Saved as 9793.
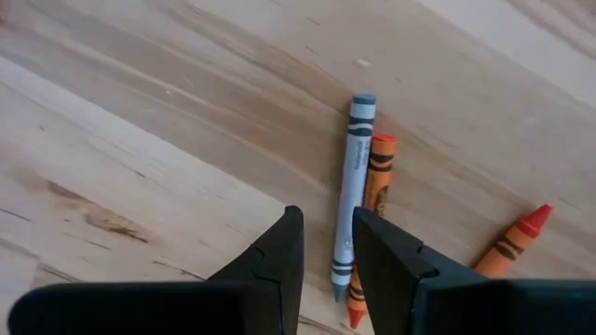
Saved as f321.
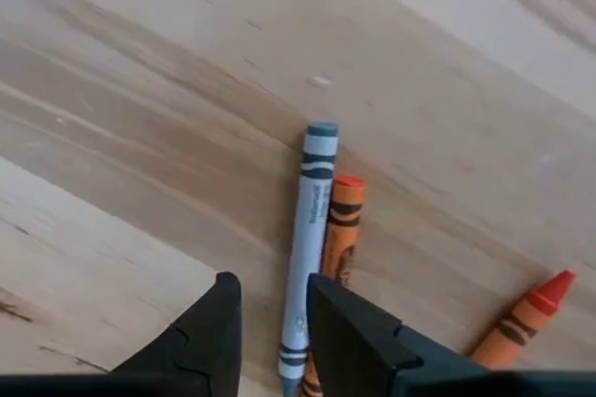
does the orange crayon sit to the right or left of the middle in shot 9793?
right
